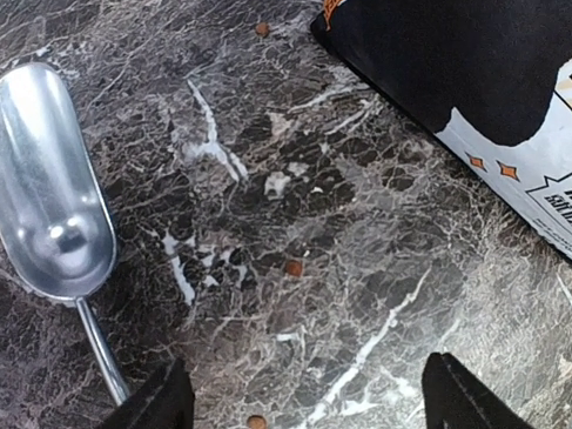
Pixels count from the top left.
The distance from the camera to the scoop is 17.5 cm.
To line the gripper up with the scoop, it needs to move 13.0 cm to the left.
